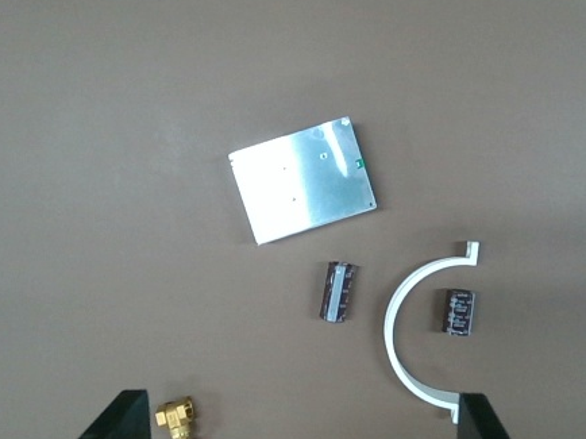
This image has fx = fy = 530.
### The white curved bracket would fall on which page of a book spread, right or left, if the image is printed as-is?
Right.

### Which way must the camera pan, right or left, for the white curved bracket to leave the frame without ever passing the middle?
Left.

